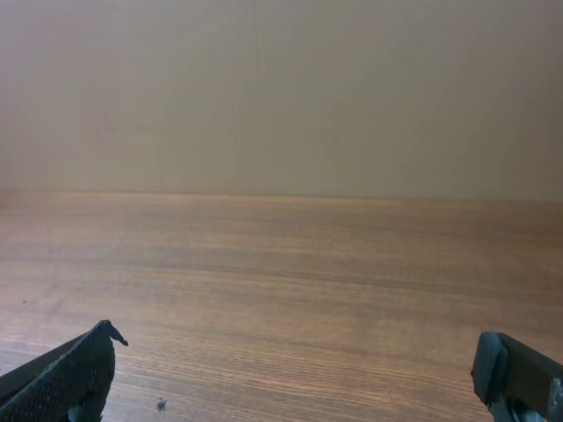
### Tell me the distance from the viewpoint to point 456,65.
~507 millimetres

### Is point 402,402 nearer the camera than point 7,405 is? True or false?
False

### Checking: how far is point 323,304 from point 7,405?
~346 millimetres

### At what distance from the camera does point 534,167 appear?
~535 millimetres

